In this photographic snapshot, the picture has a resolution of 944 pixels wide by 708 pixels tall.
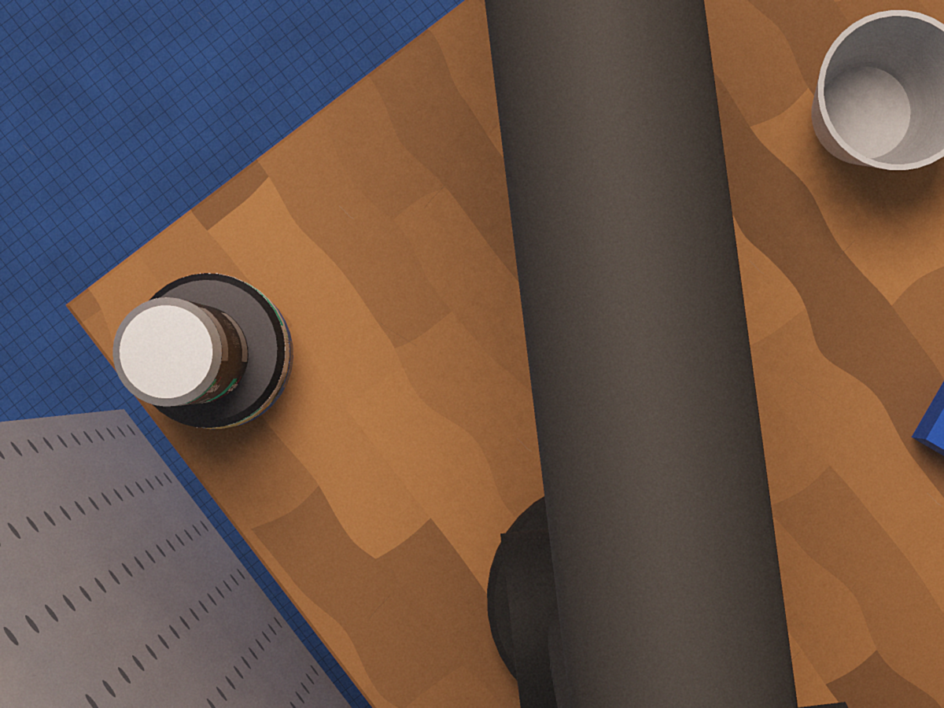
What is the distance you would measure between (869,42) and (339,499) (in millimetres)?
396

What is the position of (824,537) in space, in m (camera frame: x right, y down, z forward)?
(0.204, 0.106, 1.253)

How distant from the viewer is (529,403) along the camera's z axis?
1.253 metres

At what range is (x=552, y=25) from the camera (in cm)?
75.9

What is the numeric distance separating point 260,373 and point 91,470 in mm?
658

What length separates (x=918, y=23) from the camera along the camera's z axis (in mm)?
1158

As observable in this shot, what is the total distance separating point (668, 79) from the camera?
29.81 inches

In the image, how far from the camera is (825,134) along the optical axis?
3.891 feet

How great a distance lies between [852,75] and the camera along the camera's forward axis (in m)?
1.251

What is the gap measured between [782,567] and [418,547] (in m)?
0.211

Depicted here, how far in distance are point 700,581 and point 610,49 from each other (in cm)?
18.6

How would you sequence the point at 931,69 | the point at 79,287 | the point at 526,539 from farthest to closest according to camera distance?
the point at 79,287
the point at 931,69
the point at 526,539

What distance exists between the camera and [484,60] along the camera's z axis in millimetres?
1255

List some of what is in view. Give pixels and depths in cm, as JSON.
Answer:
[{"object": "can", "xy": [179, 352], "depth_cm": 105.0}]

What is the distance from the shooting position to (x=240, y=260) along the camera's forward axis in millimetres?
1254

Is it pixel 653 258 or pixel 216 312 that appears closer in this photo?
pixel 653 258

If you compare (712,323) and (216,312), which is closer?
(712,323)

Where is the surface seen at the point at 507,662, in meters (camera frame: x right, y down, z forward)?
(0.020, 0.174, 1.220)
